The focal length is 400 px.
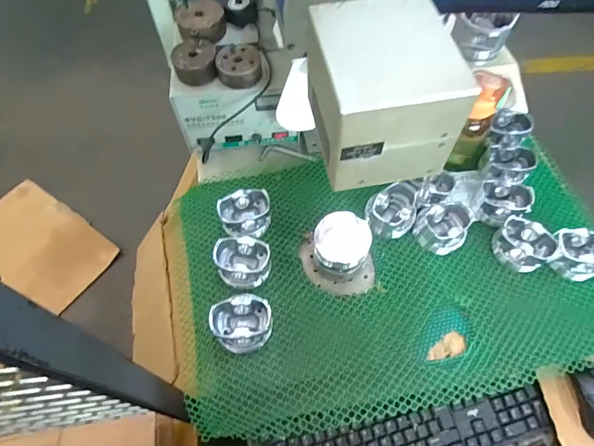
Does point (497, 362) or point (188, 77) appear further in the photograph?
point (188, 77)

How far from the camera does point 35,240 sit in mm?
1467

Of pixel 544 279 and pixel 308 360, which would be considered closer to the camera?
pixel 308 360

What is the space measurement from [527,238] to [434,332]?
219mm

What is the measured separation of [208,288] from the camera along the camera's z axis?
622 mm

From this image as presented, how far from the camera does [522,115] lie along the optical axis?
0.737 metres

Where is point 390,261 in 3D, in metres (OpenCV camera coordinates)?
(0.146, 0.060, 0.628)

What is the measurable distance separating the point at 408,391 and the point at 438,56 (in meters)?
0.445

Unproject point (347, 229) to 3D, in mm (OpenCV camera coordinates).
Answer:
(73, 10, 581)

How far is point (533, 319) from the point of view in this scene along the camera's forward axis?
0.594m

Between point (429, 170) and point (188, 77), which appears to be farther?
point (188, 77)

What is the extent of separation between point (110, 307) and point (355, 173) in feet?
4.411

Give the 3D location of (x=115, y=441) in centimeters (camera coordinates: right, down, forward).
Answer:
(-36.5, 43.8, 80.2)

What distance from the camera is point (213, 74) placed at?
642 mm

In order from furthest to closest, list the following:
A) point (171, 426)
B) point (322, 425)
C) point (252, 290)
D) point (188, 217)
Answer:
point (171, 426) → point (188, 217) → point (252, 290) → point (322, 425)

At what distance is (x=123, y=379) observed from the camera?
1.494ft

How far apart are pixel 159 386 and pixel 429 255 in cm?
43.6

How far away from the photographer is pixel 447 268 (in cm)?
63.0

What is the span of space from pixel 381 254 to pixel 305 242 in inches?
4.81

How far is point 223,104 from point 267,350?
40.1 centimetres

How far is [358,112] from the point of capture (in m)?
0.264

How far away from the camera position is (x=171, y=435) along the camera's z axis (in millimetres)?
865

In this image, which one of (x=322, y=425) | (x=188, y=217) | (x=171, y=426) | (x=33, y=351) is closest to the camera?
(x=33, y=351)
